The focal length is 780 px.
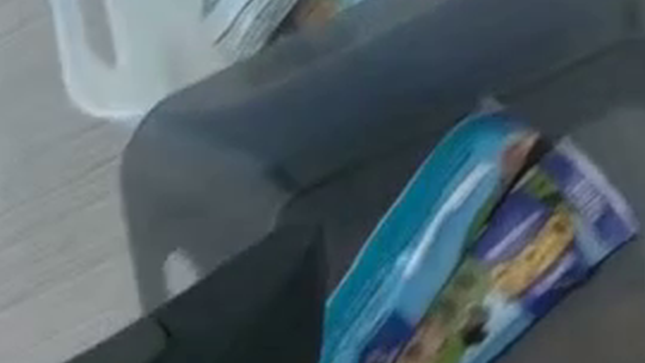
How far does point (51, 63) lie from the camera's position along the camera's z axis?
15.09 inches

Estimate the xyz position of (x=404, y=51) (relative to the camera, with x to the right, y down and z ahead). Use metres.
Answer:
(0.028, -0.044, 0.260)

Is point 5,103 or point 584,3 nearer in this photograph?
point 584,3

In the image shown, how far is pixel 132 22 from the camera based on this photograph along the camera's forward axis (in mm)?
314

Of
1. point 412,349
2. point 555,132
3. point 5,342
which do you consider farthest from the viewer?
point 5,342

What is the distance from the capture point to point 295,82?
26.5cm

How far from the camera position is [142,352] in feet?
0.235

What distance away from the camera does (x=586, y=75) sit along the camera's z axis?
10.89 inches

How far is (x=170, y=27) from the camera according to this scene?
0.344m

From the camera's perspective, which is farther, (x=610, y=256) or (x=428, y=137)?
(x=428, y=137)

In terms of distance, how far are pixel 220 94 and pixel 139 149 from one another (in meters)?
0.033

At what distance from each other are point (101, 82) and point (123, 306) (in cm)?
10.0

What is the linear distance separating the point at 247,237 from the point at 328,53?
0.070 metres

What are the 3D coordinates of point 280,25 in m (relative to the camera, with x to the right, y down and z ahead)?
(-0.016, -0.061, 0.304)

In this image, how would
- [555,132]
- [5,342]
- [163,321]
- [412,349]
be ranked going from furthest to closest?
1. [5,342]
2. [555,132]
3. [412,349]
4. [163,321]

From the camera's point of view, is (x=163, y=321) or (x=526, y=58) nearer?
(x=163, y=321)

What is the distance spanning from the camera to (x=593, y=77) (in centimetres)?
27.6

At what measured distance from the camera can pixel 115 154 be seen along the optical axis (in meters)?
0.351

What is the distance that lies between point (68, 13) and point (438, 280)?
6.28 inches

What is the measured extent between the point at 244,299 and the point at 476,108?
219 millimetres

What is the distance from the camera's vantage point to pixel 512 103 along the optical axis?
28.3 centimetres

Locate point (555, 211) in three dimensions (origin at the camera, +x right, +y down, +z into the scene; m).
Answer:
(0.072, 0.009, 0.233)

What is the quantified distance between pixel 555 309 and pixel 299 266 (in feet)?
0.613
